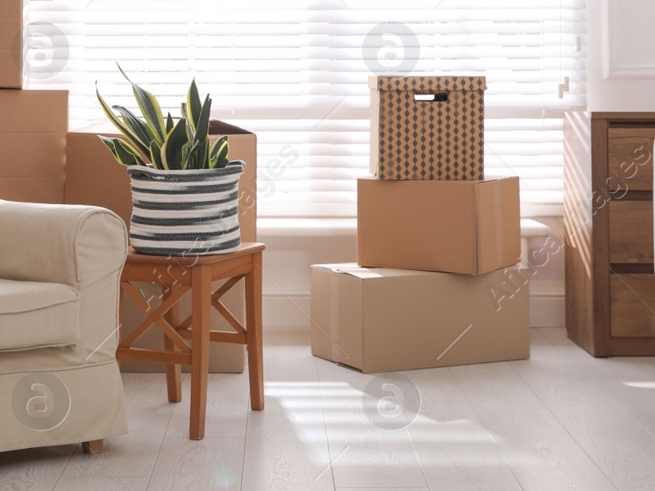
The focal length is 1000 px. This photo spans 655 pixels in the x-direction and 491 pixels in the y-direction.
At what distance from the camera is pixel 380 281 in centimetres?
312

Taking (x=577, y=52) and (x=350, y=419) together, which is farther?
(x=577, y=52)

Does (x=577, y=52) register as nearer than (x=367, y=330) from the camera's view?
No

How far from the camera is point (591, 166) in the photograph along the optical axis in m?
3.37

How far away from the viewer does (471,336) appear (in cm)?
325

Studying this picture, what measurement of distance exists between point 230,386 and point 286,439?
1.88 ft

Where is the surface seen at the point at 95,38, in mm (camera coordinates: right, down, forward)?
(-871, -779, 3658)

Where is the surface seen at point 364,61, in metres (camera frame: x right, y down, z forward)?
(0.13, -0.69, 3.76)

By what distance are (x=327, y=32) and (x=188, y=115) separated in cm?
137

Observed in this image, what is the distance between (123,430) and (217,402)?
1.73 ft

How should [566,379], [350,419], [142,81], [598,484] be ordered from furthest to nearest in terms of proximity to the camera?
[142,81]
[566,379]
[350,419]
[598,484]

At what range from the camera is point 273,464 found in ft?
7.27

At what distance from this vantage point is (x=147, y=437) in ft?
7.85

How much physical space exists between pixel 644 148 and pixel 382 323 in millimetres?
1043

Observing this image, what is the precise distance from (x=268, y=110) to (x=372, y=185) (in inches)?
26.4

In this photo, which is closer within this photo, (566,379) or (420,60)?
(566,379)

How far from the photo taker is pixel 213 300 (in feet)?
8.98

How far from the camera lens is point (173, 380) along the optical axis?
2735mm

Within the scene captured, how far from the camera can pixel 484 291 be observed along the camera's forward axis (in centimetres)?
326

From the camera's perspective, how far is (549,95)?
383 cm

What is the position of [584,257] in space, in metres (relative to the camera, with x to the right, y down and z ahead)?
(0.86, 0.04, 3.48)

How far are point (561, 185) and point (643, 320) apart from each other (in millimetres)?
671

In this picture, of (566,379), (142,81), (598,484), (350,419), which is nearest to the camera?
(598,484)
